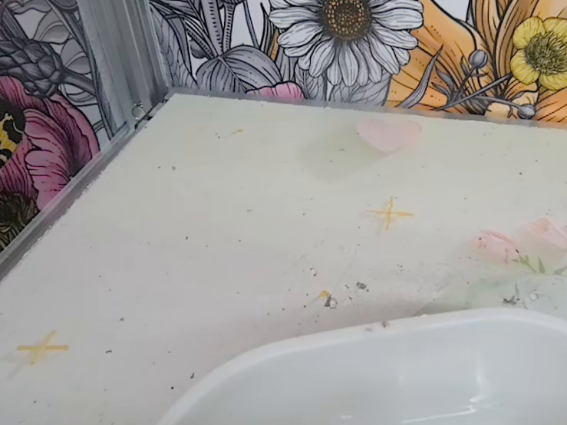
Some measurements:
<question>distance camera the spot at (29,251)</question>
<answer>About 13 in</answer>
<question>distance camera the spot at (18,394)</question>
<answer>About 10 in</answer>
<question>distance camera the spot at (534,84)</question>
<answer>About 16 in</answer>
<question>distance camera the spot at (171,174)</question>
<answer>About 15 in</answer>
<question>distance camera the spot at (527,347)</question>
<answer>About 7 in</answer>
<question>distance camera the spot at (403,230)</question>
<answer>About 12 in</answer>
